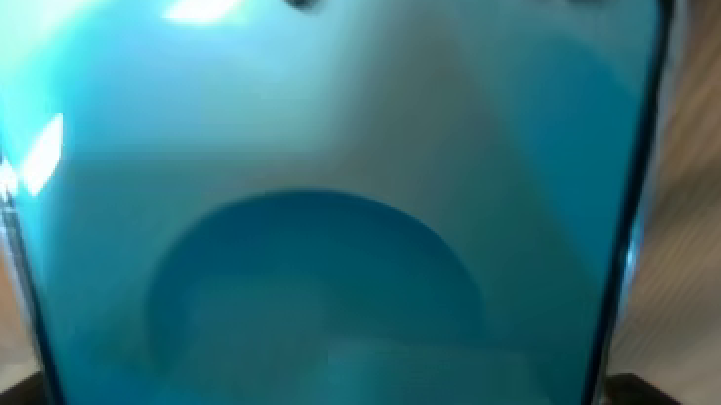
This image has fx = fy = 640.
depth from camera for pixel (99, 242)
about 3.0 inches
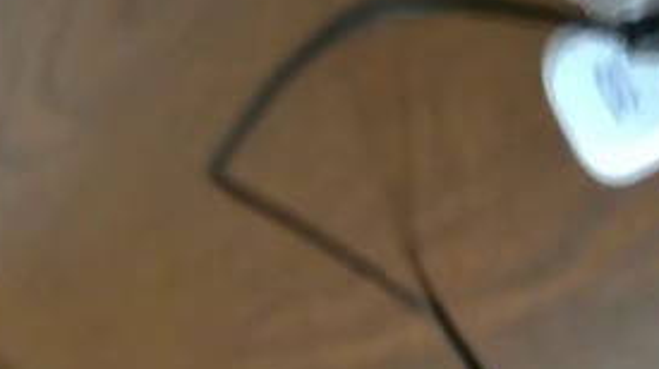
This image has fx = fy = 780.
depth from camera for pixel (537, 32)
about 11.8 inches
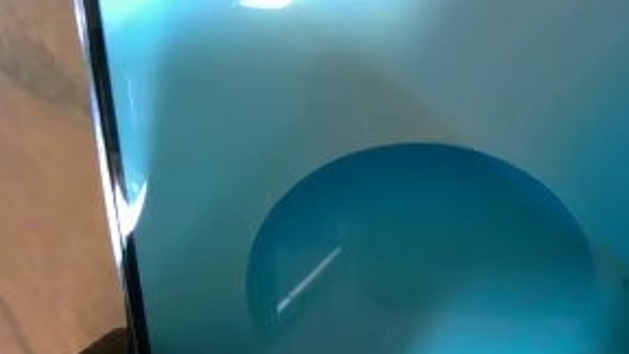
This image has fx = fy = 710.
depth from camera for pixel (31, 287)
about 10.3 inches
